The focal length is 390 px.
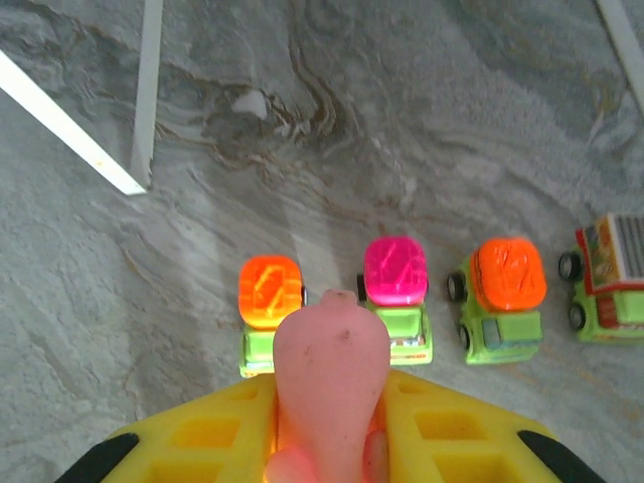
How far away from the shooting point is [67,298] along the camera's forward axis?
0.654 ft

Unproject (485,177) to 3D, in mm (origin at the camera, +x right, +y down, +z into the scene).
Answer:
(85, -34, 205)

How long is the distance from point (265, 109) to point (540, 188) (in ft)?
0.514

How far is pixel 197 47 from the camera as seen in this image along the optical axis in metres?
0.247

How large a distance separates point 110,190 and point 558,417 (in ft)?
0.816

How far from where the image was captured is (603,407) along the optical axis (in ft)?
0.546

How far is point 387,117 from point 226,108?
0.094 metres

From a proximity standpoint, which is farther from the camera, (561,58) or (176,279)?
(561,58)

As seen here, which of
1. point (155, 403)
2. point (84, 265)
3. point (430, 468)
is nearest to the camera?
point (430, 468)

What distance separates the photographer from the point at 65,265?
20.5cm

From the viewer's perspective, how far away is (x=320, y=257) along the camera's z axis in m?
0.197

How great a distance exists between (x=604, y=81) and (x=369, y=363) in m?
0.235

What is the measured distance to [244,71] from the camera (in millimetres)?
239

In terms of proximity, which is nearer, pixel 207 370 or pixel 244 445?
pixel 244 445

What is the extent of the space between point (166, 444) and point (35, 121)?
0.836 ft

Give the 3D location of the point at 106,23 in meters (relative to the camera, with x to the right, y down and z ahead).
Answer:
(-0.145, -0.146, 0.260)

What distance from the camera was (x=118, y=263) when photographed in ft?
0.668

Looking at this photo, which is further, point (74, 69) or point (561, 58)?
point (74, 69)

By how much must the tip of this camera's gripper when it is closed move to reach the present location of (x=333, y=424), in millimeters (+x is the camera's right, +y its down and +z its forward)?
(1, -2, -22)

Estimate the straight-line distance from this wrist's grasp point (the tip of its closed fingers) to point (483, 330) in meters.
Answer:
0.093

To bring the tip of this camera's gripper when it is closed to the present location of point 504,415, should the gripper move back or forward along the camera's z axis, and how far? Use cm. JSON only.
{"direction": "back", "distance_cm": 2.5}

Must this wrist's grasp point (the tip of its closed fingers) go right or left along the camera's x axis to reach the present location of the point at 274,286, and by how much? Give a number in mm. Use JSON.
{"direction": "left", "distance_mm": 21}

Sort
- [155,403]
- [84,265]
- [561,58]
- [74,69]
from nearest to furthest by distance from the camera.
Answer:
[155,403]
[84,265]
[561,58]
[74,69]

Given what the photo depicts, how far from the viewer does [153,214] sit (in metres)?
0.211

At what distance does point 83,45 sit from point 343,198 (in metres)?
0.205

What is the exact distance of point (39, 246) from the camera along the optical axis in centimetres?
21.0

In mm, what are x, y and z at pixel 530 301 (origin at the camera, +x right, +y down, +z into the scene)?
(80, 23, 151)
